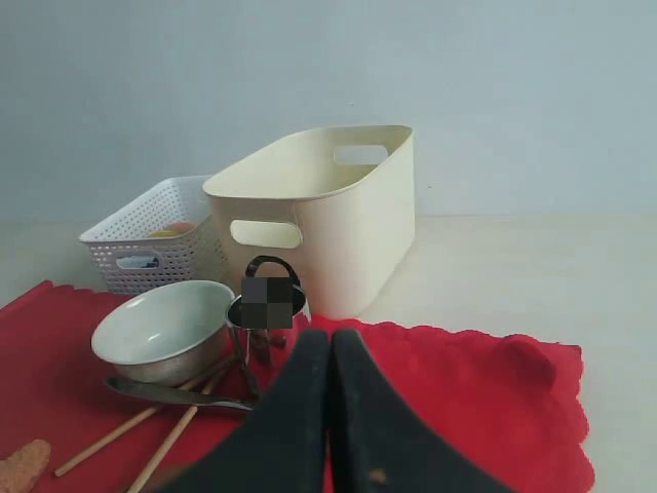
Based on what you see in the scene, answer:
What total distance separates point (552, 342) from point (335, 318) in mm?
188

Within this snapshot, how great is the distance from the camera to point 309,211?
1.327ft

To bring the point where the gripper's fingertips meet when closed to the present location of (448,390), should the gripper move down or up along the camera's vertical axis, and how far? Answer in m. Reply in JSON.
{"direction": "down", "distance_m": 0.085}

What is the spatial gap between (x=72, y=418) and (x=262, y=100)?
1.366 ft

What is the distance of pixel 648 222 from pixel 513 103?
0.194 m

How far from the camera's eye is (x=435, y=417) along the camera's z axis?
0.329 metres

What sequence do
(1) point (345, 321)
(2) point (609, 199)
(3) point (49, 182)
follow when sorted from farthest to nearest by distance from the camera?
(3) point (49, 182)
(2) point (609, 199)
(1) point (345, 321)

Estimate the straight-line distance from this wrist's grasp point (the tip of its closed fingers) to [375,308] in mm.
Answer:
381

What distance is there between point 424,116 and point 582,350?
0.320m

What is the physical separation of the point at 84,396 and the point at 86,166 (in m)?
0.455

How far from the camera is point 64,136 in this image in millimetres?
761

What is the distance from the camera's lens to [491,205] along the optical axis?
2.105 feet

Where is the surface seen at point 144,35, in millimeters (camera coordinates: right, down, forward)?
(-233, -235, 652)

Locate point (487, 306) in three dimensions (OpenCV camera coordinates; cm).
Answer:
(14.8, 8.0, 47.0)

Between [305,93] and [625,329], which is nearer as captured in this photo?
[625,329]

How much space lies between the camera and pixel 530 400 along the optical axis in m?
0.328

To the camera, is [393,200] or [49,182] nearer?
[393,200]

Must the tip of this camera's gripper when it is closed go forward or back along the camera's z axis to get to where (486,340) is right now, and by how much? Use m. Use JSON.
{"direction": "forward", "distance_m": 0.264}

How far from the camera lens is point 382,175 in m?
0.460

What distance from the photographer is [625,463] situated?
31.0 cm

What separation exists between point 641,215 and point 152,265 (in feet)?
1.775

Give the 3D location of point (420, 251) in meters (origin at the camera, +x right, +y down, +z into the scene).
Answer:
(0.107, 0.036, 0.581)

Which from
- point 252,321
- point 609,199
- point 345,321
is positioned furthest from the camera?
point 609,199

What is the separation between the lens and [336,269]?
1.442 feet

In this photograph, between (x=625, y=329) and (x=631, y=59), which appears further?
(x=631, y=59)

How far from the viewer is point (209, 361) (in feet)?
1.280

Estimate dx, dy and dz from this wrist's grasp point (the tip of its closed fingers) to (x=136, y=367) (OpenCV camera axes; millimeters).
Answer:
(-139, 76, 253)
